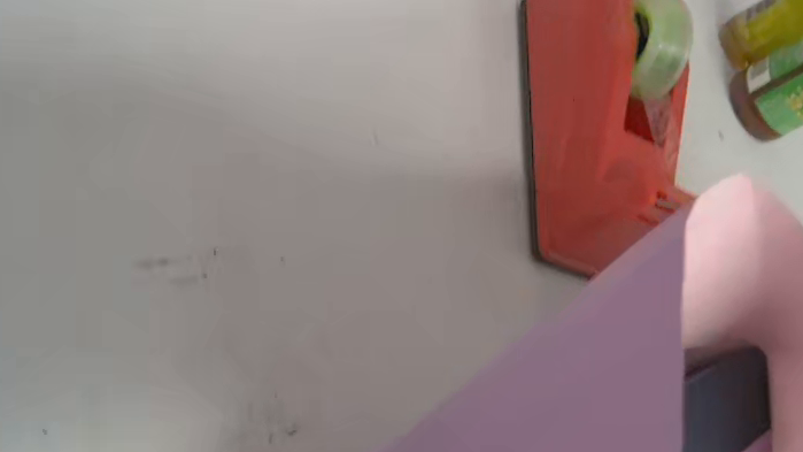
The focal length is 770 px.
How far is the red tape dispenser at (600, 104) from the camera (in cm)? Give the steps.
Real span ≈ 7.7 cm
Opposite edges: (527, 106), (683, 102)
Span in pixels = √((683 - 527)² + (106 - 102)²) = 156 px
Distance from the camera = focal length × real span / span in pixels = 770 × 7.7 / 156 = 38.0 cm
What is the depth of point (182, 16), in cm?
30.8
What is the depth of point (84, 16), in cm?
28.2
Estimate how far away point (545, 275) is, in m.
0.382
